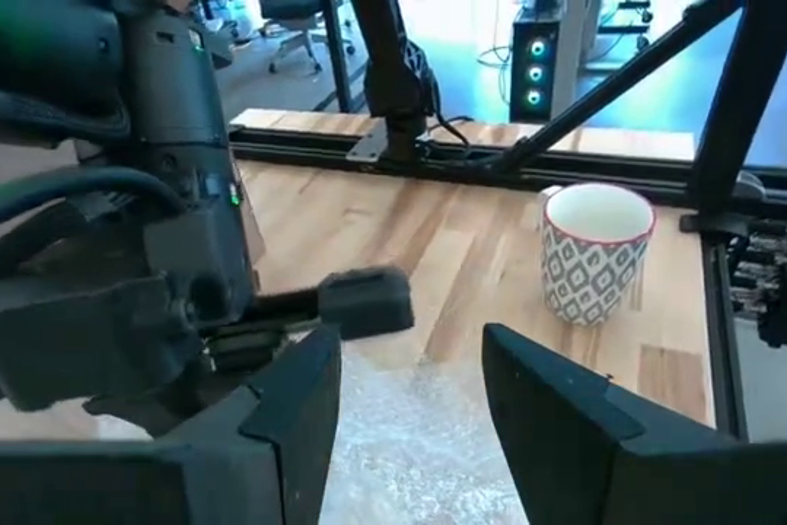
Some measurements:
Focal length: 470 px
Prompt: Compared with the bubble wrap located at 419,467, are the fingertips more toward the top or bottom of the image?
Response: top

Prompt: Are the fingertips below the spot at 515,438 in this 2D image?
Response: no

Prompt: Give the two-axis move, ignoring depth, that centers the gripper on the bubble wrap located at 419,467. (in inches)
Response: 1.0 inches right, 8.2 inches down

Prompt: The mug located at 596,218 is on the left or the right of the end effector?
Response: right

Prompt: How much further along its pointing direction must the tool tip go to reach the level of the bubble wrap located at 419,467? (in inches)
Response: 7.4 inches

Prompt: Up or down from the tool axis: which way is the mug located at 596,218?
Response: down

